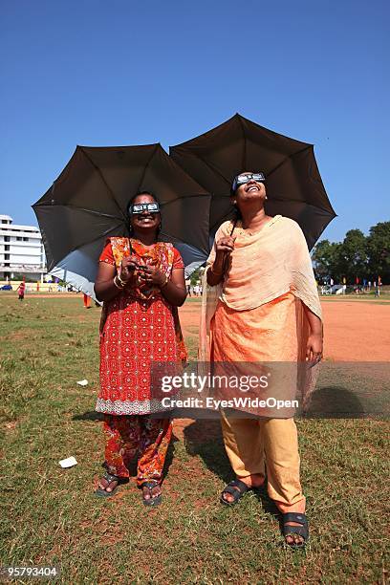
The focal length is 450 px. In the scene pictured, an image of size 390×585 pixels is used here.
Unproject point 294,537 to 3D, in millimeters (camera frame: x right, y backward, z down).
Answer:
(567, -2529, 1391)

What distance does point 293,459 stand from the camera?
8.74ft

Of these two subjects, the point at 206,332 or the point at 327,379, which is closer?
the point at 206,332

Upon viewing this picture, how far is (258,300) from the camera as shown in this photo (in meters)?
2.79

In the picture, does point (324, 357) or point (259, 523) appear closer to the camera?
point (259, 523)

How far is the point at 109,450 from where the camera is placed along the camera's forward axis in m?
3.14

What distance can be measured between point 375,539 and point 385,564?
8.0 inches

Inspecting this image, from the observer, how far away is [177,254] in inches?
124

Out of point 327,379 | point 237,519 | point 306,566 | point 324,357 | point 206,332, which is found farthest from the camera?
point 324,357

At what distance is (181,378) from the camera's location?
3254 millimetres

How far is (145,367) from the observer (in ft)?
10.0

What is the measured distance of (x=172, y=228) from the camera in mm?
3686

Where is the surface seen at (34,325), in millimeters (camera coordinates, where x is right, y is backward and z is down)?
(-5102, -14211, 1051)

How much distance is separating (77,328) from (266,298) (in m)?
11.6

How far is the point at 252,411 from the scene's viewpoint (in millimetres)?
2818

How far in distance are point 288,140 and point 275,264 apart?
1.10m

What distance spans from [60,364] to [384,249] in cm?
7214

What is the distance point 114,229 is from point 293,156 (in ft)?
5.07

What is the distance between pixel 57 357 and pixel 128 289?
580 cm

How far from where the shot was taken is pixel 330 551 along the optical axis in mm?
2473

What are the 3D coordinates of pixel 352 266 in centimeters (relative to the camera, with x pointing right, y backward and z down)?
(2684, -7612, -449)

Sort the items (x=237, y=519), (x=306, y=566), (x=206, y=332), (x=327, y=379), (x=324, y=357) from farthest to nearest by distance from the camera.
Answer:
(x=324, y=357)
(x=327, y=379)
(x=206, y=332)
(x=237, y=519)
(x=306, y=566)
